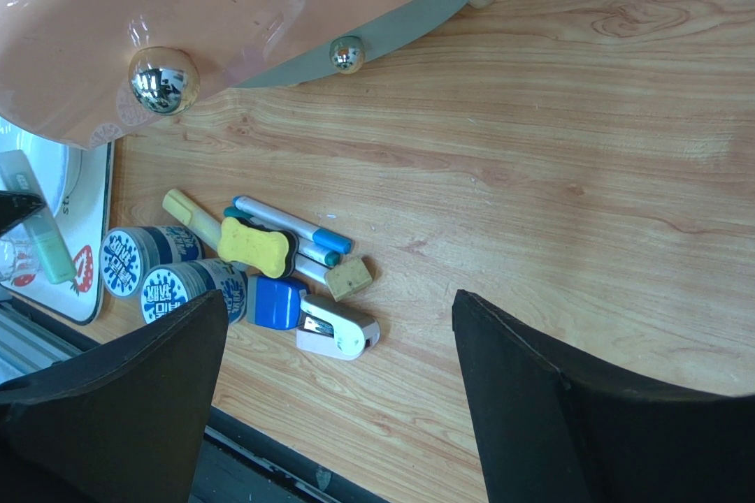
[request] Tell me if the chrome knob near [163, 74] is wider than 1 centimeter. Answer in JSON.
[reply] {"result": true}
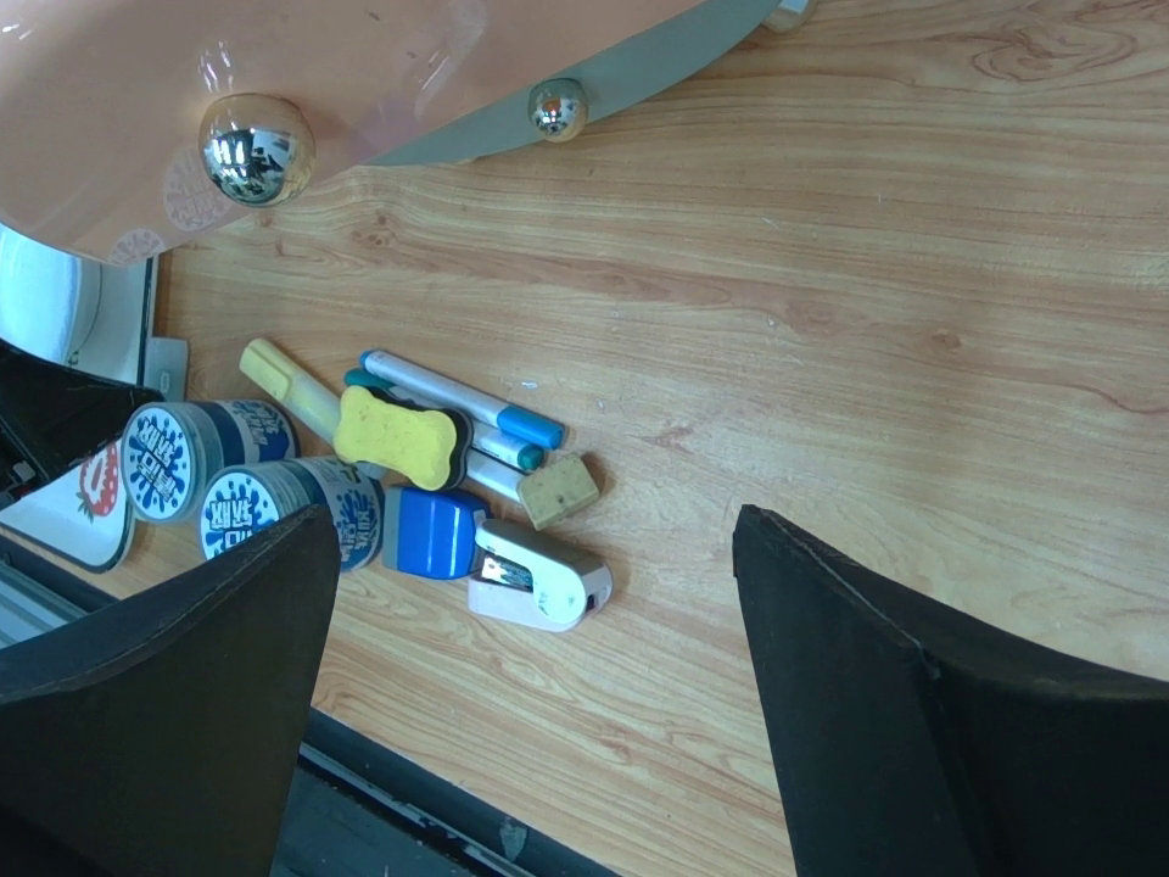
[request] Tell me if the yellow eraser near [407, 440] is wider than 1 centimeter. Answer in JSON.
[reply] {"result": true}
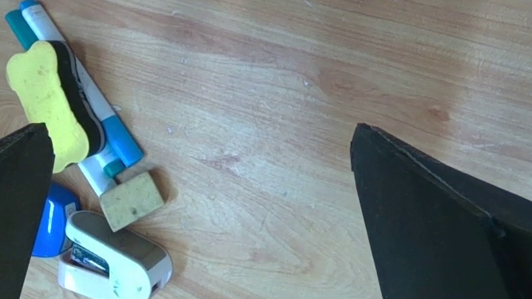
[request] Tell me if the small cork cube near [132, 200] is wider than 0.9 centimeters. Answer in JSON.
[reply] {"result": true}
